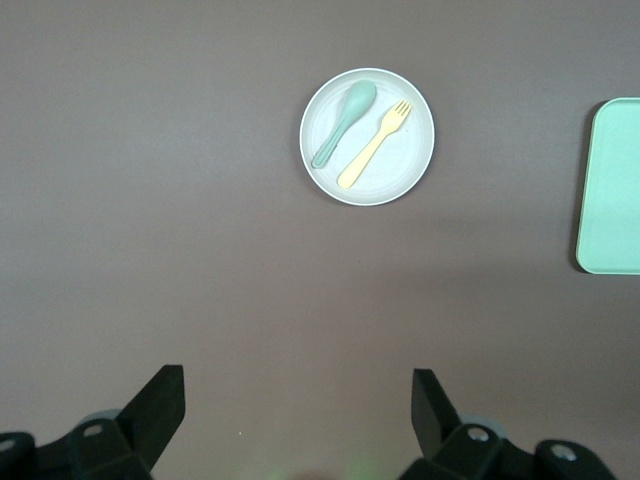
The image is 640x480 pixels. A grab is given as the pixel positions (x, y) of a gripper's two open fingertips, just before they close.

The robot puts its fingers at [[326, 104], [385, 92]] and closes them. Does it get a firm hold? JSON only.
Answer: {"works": false, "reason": "off_balance"}

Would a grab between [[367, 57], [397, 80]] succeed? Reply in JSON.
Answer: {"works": false, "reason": "finger_hits_object"}

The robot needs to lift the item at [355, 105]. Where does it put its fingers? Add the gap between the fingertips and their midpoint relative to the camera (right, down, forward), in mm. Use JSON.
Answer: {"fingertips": [[337, 97], [366, 121]], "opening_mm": 56, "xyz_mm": [44, -203, 584]}

